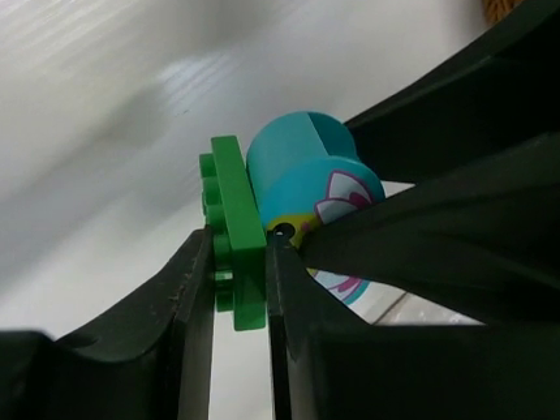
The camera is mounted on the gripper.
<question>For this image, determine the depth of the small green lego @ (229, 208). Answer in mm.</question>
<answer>The depth is 151 millimeters.</answer>
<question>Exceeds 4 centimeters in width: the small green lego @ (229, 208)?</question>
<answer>nope</answer>
